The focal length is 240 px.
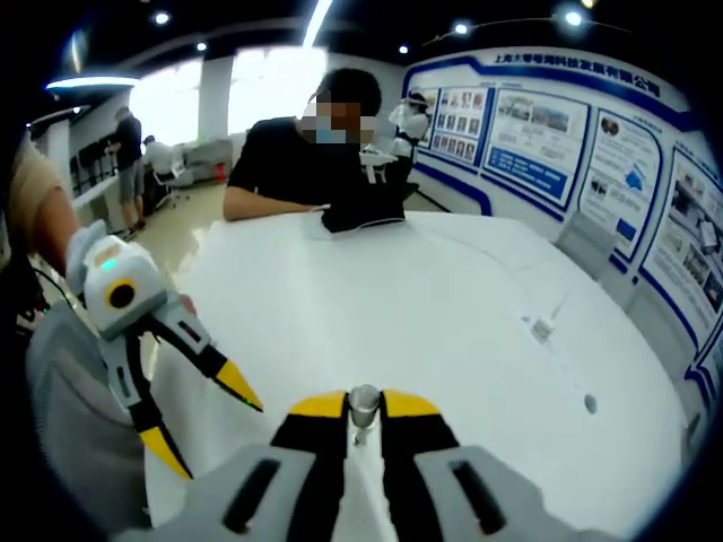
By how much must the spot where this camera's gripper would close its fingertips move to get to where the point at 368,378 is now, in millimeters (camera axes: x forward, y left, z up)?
(128, 0, -52)

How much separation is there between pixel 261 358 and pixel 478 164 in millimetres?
2978

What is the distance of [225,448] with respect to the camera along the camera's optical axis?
6.15 inches

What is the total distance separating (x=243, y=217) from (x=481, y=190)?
269.3 cm

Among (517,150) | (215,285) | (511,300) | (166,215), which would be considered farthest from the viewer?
(166,215)

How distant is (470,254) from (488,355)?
30.7 centimetres

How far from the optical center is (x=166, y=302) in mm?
154

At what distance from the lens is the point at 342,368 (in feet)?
0.857

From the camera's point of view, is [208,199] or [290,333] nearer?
[290,333]

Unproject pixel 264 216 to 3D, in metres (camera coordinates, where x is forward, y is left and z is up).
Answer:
(0.580, 0.268, 0.169)

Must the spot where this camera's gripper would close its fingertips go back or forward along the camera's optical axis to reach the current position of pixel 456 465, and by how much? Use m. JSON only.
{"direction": "back", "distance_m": 0.080}

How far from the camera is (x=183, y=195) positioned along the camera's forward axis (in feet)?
9.830

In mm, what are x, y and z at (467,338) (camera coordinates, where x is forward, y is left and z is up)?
(320, -150, -87)

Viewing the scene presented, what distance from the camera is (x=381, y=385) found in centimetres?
24.8

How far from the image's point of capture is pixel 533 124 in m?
1.478

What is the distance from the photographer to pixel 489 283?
44.3 centimetres

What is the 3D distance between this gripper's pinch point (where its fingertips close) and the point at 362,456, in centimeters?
12.0

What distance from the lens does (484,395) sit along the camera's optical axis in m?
0.241

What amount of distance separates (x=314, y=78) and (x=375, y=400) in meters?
4.692

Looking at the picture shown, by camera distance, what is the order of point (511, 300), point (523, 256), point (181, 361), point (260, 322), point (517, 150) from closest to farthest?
point (181, 361) < point (260, 322) < point (511, 300) < point (523, 256) < point (517, 150)

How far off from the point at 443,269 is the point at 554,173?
2041mm

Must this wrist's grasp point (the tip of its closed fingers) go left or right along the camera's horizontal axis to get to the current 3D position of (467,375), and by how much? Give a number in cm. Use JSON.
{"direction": "right", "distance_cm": 12.7}

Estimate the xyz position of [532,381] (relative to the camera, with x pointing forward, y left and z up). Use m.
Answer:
(0.257, -0.242, -0.147)

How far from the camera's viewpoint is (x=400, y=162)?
6.407 feet

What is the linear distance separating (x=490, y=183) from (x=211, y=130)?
4542mm

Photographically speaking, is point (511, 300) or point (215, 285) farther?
point (511, 300)

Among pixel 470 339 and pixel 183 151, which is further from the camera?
pixel 183 151
